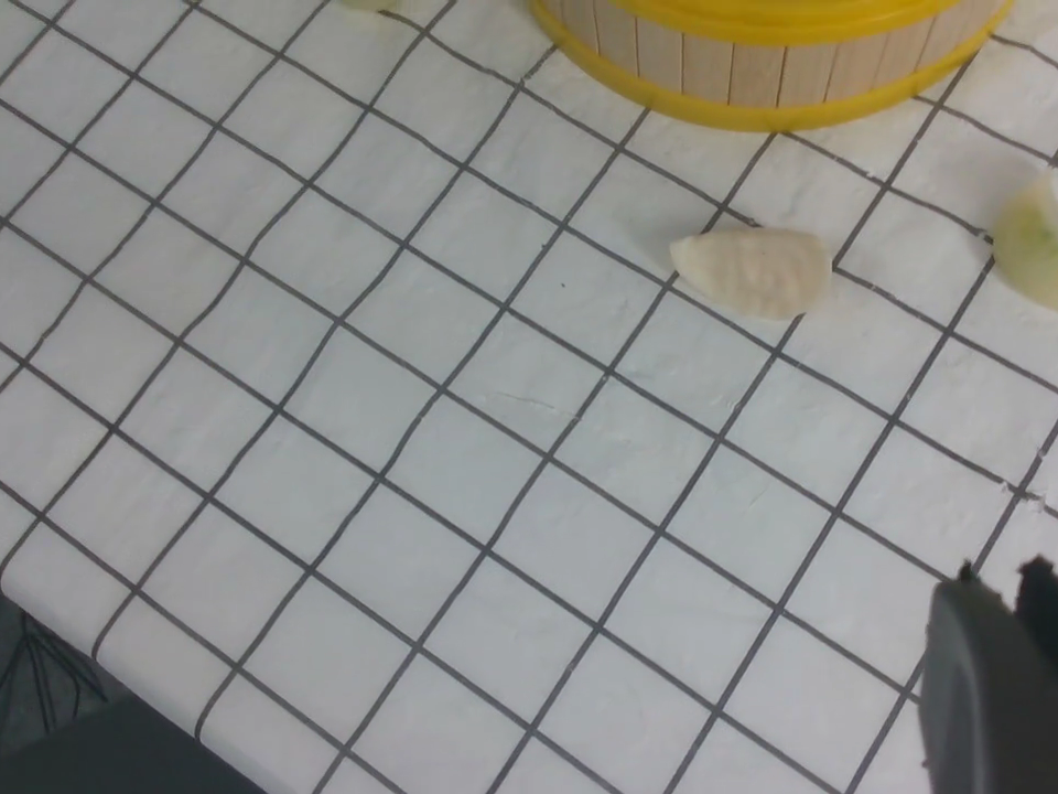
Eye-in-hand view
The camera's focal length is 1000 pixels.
What's the grasp width for the dumpling? About 32mm.
What is the maximum extent of the dumpling? About 57mm.
Can you tell how far the dumpling is from the camera? About 358mm.
